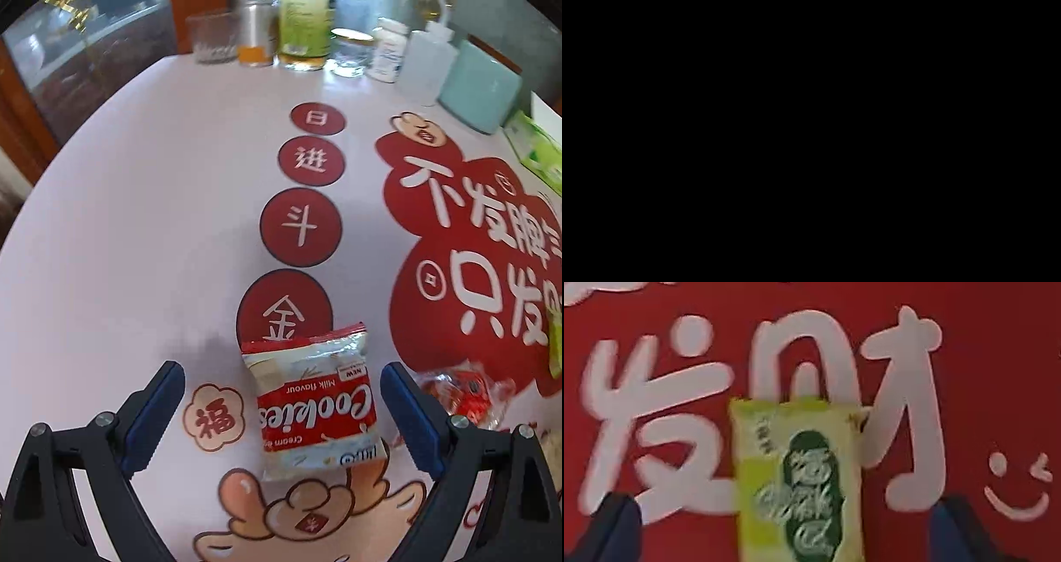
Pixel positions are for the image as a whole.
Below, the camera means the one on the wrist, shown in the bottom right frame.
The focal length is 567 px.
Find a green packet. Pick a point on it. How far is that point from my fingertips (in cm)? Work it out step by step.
Where the fingertips would meet: at (788, 510), depth ~ 12.9 cm
Green packet: at (802, 501), depth ~ 17.5 cm
Ahead = object depth - fingertip depth = 17.5 - 12.9 = 4.6 cm
Right of the fingertips ~ 0.5 cm
Down from the fingertips ~ 1.0 cm
Distance = sqrt(ahead**2 + right**2 + down**2) = sqrt(4.6**2 + 0.5**2 + 1.0**2) = 4.7 cm
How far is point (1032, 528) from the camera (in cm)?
17.7
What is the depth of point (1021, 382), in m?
0.193
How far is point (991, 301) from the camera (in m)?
0.205
